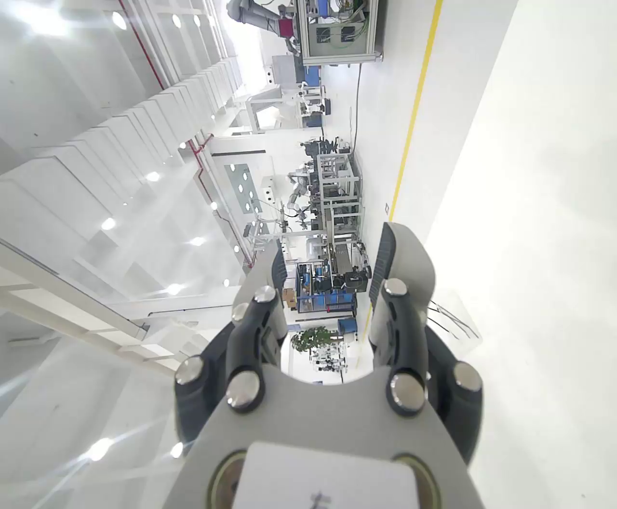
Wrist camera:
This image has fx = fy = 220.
Of the surface at (106,105) and the potted plant at pixel (314,337), the one nearer the lens is the surface at (106,105).
From the lens, the red pipe at pixel (143,48) is about 3.82 metres away.
The surface at (558,176) is at a depth of 0.20 metres.
In the comparison between the surface at (387,214) and the surface at (262,200), the closer to the camera is the surface at (387,214).
The z-distance from the camera to the surface at (438,173) is 1.60 metres.
In the depth comparison of the surface at (360,278) and the surface at (515,259), the closer one is the surface at (515,259).
The red pipe at pixel (143,48) and the surface at (360,278) sit about 5.73 metres from each other.
